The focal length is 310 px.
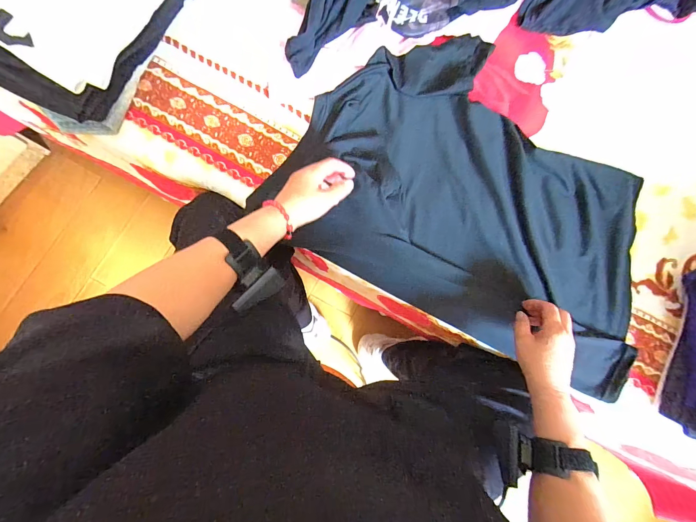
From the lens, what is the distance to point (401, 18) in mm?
542

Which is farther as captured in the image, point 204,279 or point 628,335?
point 628,335

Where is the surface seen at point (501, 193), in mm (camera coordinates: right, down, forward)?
(267, -118, 545)

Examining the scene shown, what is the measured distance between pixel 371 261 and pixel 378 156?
0.17 meters

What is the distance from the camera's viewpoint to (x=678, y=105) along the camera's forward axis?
730 mm

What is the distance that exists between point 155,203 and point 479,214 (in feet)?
3.19

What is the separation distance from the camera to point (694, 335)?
19.45 inches

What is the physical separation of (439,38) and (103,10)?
1.778 ft

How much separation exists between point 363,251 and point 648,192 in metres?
0.56

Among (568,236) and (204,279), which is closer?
(204,279)

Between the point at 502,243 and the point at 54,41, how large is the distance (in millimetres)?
719

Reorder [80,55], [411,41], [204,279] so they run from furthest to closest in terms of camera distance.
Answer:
[411,41] → [80,55] → [204,279]

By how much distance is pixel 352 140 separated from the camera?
0.53 m

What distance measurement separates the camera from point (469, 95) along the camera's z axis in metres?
0.57

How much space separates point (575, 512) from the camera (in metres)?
0.32

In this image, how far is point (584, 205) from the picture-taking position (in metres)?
0.55

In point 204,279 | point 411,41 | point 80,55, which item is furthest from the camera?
point 411,41

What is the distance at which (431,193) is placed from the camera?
53.8 cm

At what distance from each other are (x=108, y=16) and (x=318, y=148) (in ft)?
1.15

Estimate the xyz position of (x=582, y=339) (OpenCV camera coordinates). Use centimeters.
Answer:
(39.5, 13.2, 52.7)

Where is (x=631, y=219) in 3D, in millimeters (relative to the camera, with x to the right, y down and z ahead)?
(480, -70, 530)

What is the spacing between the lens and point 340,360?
961mm
